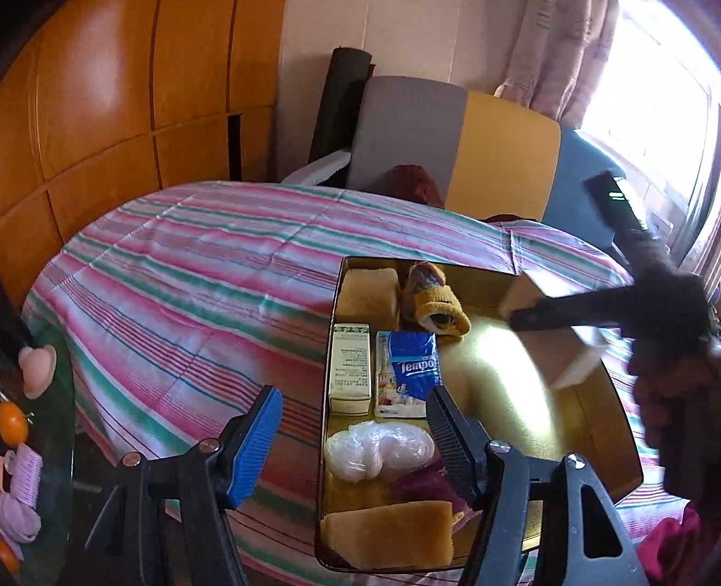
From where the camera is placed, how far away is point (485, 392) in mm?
233

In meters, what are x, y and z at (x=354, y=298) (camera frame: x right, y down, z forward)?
(-0.006, 0.005, 0.257)

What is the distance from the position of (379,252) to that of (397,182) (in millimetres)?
620

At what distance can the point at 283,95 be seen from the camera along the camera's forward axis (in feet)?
3.611

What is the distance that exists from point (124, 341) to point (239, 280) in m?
0.160

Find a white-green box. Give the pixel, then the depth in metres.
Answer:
[351,368], 0.205 metres

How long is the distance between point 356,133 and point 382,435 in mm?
1030

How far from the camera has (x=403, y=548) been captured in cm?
9.1

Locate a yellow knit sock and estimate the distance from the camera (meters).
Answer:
(435, 299), 0.251 meters

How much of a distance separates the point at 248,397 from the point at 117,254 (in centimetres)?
38.2

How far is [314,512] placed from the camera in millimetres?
145

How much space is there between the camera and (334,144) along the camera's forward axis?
1.009 m

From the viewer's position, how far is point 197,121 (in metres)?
0.721

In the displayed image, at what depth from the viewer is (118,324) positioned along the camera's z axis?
9.37 inches

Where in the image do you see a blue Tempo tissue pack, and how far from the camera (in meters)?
(408, 373), 0.209 meters

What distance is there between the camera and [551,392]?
23.4 cm

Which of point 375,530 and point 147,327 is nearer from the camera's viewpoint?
point 375,530

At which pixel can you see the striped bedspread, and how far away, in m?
[186,288], 0.300 m

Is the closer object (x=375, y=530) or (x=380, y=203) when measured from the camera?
(x=375, y=530)

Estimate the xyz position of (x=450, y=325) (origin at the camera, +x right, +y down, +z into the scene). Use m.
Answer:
(0.089, 0.030, 0.265)

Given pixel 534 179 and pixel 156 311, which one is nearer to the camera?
pixel 156 311

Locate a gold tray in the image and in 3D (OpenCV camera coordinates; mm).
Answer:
(511, 407), at (142, 104, 220)
